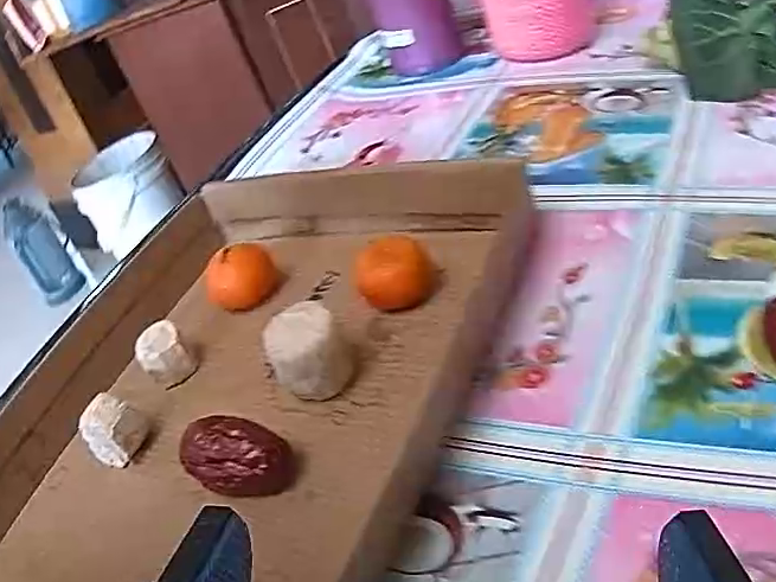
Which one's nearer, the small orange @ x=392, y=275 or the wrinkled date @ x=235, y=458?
The wrinkled date sits closer.
